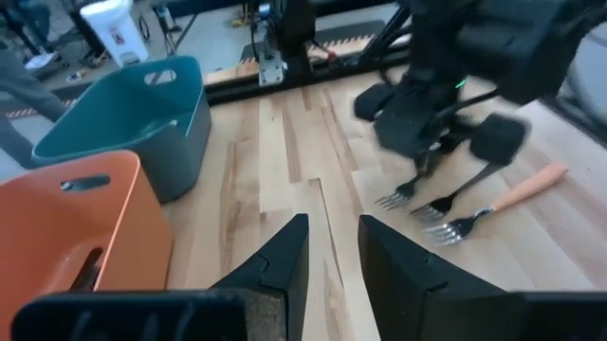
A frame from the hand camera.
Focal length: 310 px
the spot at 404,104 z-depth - 0.30 metres
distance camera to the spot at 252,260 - 0.07 metres
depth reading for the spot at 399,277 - 0.07 metres
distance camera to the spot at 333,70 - 0.63 metres
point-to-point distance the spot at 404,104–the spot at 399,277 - 0.26 metres
